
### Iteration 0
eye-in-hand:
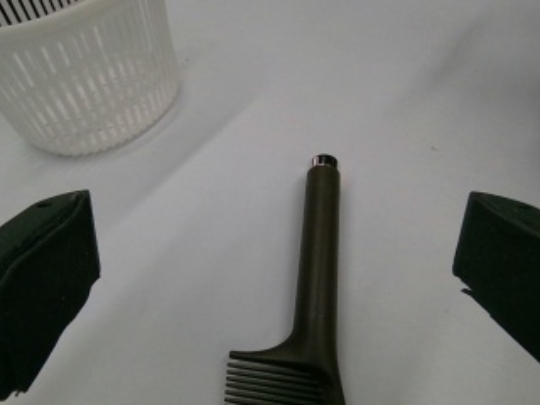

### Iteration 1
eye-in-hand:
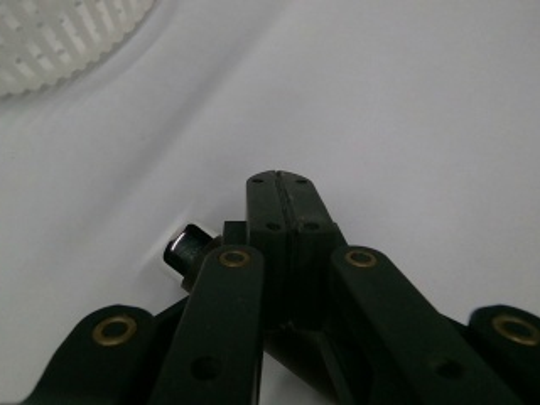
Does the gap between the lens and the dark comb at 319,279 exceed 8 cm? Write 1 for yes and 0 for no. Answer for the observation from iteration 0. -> 1
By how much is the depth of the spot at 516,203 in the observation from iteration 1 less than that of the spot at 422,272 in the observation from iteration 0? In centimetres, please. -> 5.7 cm
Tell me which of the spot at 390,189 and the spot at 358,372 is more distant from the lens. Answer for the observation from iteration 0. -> the spot at 390,189
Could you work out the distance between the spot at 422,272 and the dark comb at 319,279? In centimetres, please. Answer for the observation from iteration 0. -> 5.7 cm
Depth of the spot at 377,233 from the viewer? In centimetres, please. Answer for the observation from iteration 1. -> 12.5 cm
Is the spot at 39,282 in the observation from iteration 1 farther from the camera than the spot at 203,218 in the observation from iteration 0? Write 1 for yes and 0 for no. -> 0
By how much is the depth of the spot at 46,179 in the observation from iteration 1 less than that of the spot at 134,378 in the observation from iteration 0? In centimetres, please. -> 2.9 cm
